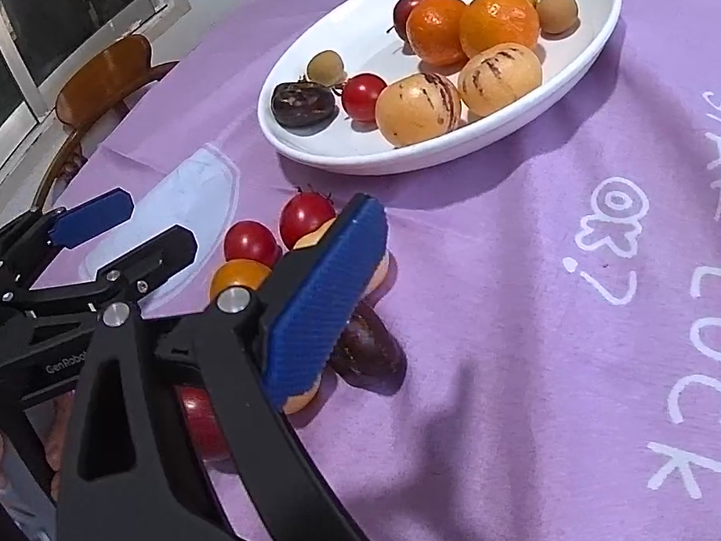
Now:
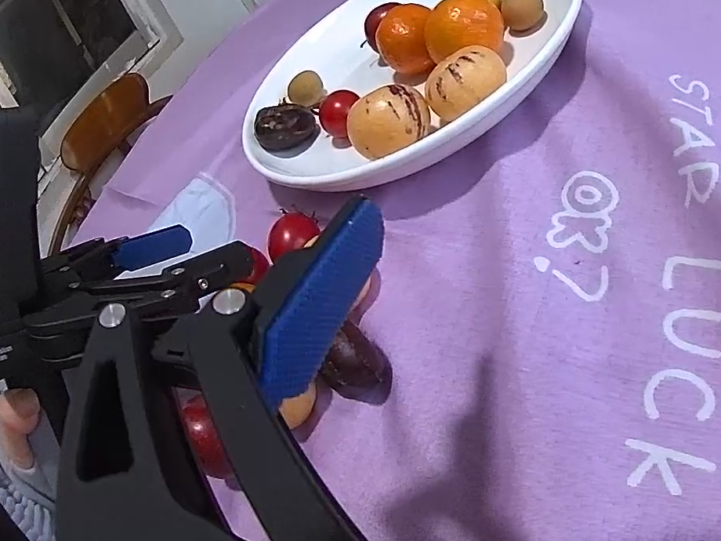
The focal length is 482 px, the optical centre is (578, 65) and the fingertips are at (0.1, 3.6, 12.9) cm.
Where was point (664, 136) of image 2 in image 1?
[696, 149]
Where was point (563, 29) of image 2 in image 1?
[602, 36]
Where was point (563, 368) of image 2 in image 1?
[587, 369]
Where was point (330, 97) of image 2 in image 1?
[354, 79]
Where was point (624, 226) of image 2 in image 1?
[652, 233]
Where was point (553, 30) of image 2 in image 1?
[591, 36]
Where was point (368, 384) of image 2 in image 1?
[381, 374]
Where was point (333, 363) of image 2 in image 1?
[350, 350]
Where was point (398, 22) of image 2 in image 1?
[431, 11]
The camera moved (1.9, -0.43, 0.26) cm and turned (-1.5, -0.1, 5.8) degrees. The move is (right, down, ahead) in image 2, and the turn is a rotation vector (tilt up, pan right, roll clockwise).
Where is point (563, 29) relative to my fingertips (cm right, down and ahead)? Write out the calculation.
Same point in image 1: (602, 36)
Lens distortion: small
With the camera's turn undone = (602, 36) rotated by (1.5, 0.1, -5.8) degrees = (599, 21)
Disparity in x = 599 - 563 = 36 px
Pixels from centre = 599 - 578 = 21 px
Depth = (focal length × move right - pixels from centre × move ahead) / disparity = (482 × 1.9 - 21 × 0.26) / 36 = (915.8 - 5.46) / 36 = 910.34 / 36 = 25.3 cm
Right of the camera = (x - centre x) × depth / focal length = (563 - 578) × 25.3 / 482 = -0.8 cm
Down from the camera = (y - centre y) × depth / focal length = (29 - 65) × 25.3 / 482 = -1.9 cm
Offset = (right, down, depth) - fingertips = (-0.8, -1.9, 25.3) - (0.1, 3.6, 12.9) = (-0.9, -5.5, 12.4) cm
Would closing now pinch that exact spot? no
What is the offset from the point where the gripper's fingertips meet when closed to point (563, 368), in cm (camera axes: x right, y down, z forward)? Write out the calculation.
Same point in image 1: (587, 369)
Lens distortion: too large to triangulate
Depth by eye ≈ 14.2 cm
Right of the camera ≈ -0.5 cm
Down from the camera ≈ 10.4 cm
Offset = (right, down, depth) - fingertips = (-0.5, 10.4, 14.2) - (0.1, 3.6, 12.9) = (-0.6, 6.8, 1.3) cm
Would closing now pinch that exact spot? no
